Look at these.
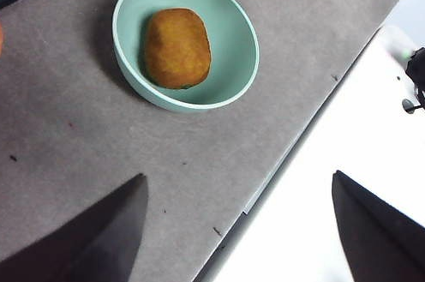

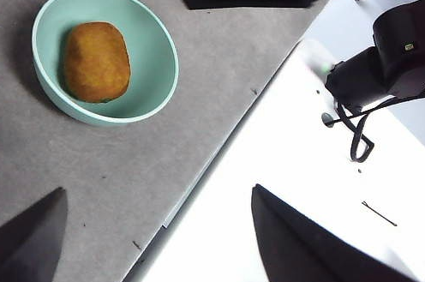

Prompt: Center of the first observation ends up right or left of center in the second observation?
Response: left

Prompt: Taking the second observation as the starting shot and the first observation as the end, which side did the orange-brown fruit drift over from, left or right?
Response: left

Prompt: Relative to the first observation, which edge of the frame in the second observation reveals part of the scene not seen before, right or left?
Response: right

